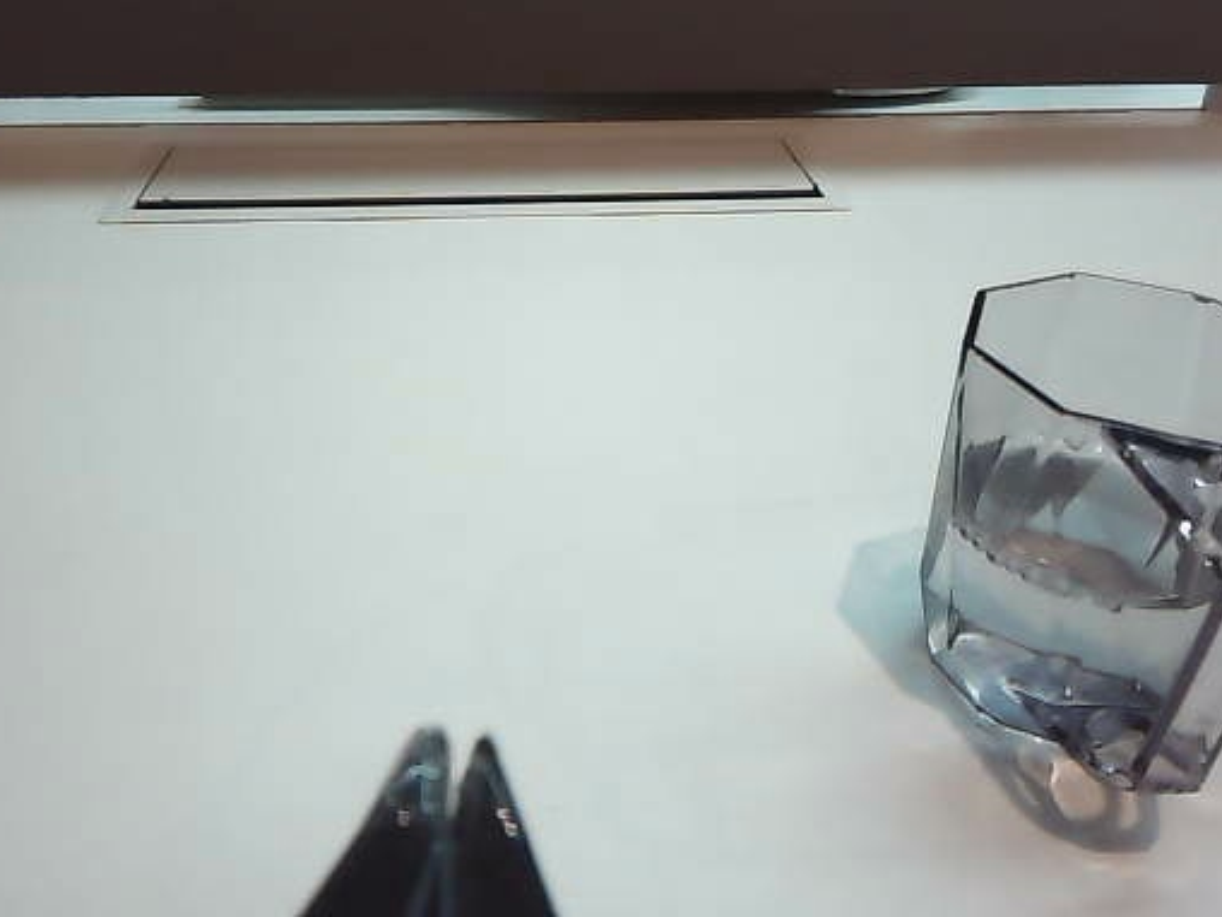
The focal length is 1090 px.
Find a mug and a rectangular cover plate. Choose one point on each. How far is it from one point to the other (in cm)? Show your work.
Mug: pixel (1119, 528), depth ≈ 23.3 cm
Rectangular cover plate: pixel (484, 172), depth ≈ 63.8 cm
Difference across the image ≈ 21.5 cm
Depth difference = 63.8 - 23.3 = 40.5 cm
Distance = √(difference across the image² + depth difference²) = √(21.5² + 40.5²) = 45.9 cm
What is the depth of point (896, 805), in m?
0.271
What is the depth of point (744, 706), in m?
0.297
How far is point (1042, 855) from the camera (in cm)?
25.9
